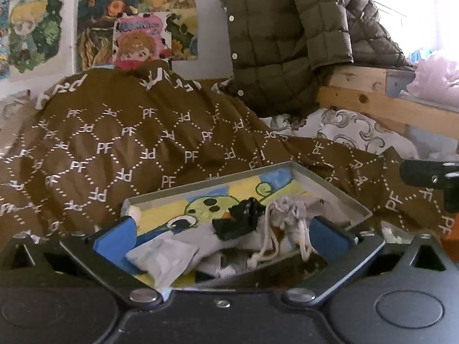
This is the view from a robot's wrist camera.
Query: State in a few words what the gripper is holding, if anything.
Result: Nothing clearly held; jaws are open
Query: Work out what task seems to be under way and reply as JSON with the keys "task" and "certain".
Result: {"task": "handling or tidying a pile of small cloth items on a bed", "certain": false}
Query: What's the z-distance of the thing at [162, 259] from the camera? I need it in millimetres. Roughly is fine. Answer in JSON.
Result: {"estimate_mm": 305}
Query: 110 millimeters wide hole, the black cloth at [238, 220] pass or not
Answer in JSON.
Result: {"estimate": true}
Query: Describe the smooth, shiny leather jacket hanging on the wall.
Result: The hanging jacket isn't smooth leather; it's a dark brown quilted, puffy one.
